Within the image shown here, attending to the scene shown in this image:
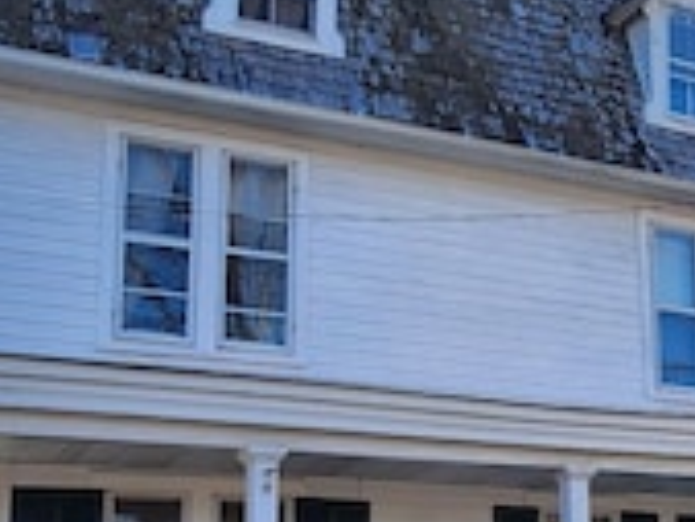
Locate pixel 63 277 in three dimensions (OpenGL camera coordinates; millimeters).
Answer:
(-1966, -144, -11212)

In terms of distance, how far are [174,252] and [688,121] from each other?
5.05m

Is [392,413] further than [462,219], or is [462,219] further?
[462,219]

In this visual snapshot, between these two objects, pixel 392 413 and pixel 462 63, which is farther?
pixel 462 63

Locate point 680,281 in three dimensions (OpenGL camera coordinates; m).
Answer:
(3.04, -0.17, -13.22)

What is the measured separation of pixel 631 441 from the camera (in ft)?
36.4

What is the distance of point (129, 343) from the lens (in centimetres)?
1113

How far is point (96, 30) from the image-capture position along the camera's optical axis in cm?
1153

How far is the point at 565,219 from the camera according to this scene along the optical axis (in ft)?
42.0

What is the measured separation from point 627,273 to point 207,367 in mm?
3978

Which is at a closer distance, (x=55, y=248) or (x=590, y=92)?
(x=55, y=248)

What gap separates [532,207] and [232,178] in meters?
2.60

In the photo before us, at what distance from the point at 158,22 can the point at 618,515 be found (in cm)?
556

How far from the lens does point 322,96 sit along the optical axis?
11.9 metres

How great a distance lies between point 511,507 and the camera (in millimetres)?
12219

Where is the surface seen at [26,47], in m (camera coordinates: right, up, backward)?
(-2.16, 1.47, -11.17)

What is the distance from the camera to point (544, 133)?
12649 millimetres

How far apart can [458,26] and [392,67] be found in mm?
961

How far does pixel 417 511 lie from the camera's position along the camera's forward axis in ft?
39.1

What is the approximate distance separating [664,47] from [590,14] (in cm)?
76

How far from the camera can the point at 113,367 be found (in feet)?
31.8
